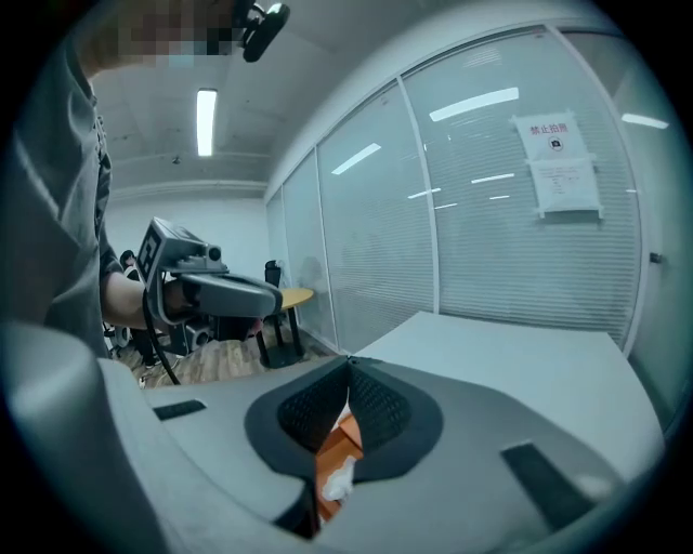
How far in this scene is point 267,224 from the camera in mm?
3142

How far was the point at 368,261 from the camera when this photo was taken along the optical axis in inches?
48.27

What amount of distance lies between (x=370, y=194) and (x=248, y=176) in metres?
3.117

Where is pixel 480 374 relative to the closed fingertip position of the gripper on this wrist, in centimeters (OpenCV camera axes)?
(40.0, 24.7, 25.4)

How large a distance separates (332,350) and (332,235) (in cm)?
133.9

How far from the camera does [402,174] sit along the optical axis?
0.892 meters

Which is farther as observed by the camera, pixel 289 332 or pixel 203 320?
pixel 289 332

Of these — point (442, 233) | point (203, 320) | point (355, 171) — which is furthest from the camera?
point (355, 171)

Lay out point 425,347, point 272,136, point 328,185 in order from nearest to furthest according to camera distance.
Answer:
point 425,347 → point 328,185 → point 272,136

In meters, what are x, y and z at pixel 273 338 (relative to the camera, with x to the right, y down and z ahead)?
(-1.136, 0.981, 2.288)

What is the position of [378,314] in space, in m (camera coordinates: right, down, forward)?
(0.237, 0.311, 1.231)

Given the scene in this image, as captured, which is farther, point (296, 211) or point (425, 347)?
point (296, 211)

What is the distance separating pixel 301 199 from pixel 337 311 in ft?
4.626

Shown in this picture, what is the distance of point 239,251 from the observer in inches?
117.46

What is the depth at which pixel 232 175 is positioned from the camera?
260.3 centimetres

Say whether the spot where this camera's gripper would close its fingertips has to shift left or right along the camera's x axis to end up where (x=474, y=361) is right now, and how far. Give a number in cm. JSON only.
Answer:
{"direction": "right", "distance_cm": 42.6}

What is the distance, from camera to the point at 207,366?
1533 millimetres

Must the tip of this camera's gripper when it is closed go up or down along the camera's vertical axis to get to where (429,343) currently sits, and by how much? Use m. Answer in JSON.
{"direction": "down", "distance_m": 0.226}

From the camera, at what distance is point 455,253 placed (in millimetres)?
755

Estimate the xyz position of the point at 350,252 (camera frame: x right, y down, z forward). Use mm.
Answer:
(22, -182, 1371)

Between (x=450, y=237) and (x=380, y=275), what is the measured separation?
54.0cm

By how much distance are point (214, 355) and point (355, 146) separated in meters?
2.981

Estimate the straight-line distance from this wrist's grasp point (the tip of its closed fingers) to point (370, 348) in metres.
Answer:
0.579

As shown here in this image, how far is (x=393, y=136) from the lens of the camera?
2.843 ft

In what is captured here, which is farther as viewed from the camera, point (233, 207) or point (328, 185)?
point (233, 207)

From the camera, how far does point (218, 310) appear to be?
0.126 m

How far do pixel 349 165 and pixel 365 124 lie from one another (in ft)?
1.140
